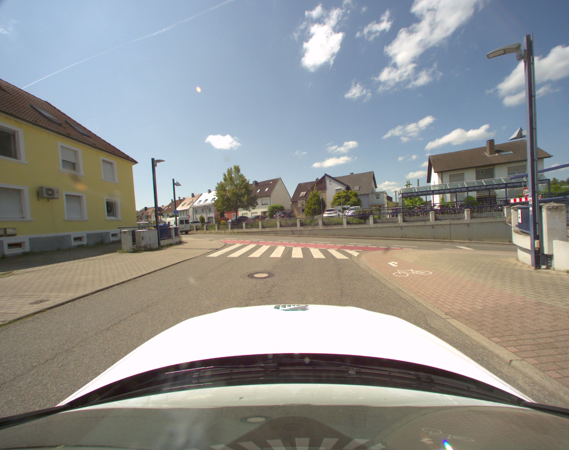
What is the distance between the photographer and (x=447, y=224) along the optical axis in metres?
18.7

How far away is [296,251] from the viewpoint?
37.5ft

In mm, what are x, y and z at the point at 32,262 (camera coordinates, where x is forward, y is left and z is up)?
(8777, 10545, -1596)

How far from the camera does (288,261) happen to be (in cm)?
829

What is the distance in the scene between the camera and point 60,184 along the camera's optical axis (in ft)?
43.4

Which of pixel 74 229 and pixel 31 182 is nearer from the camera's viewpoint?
pixel 31 182

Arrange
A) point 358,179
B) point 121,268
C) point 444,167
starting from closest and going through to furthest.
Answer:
1. point 121,268
2. point 444,167
3. point 358,179

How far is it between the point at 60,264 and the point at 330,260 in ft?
34.0

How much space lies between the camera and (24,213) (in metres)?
11.4

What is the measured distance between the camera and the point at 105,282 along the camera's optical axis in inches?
224

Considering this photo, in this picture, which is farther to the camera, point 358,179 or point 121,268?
point 358,179

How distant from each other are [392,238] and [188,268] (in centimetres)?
1836

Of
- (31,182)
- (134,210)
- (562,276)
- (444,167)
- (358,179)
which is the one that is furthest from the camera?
(358,179)

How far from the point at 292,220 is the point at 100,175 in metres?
17.2

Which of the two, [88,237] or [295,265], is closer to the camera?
[295,265]

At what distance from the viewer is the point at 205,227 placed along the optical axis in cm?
3125

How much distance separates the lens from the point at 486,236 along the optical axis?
17.7 meters

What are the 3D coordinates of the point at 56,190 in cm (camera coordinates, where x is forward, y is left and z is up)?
(1244, 1357, 190)

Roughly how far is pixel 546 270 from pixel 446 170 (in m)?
35.4

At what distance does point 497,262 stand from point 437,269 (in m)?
2.02

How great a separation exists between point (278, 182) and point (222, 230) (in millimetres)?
28226

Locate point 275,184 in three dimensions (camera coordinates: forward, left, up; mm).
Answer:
(53942, 3312, 9755)

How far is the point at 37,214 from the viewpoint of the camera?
11888 mm
